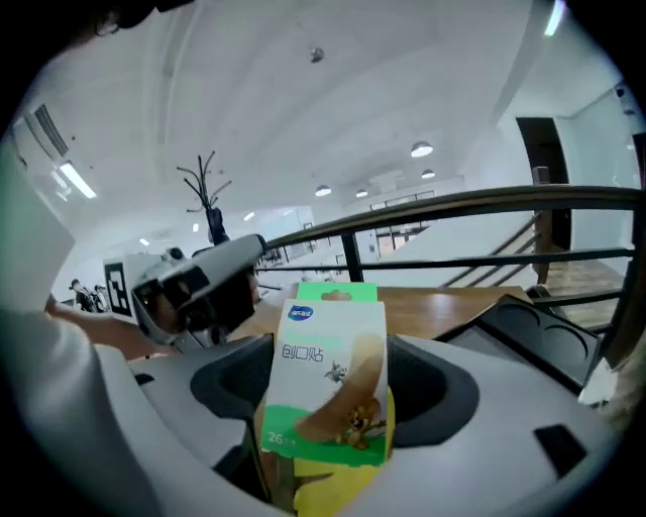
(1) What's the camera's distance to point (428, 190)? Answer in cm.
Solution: 708.7
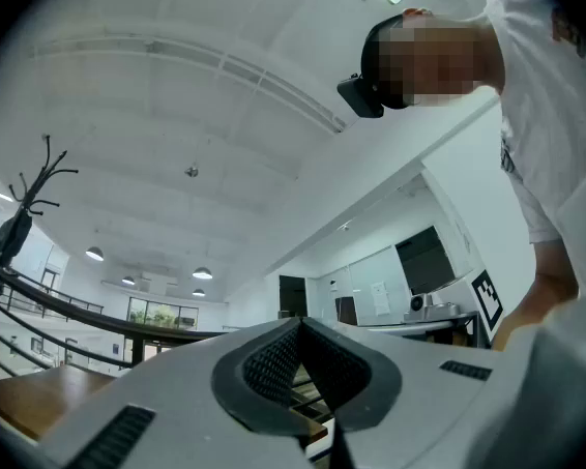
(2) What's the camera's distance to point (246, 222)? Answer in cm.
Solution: 524.3
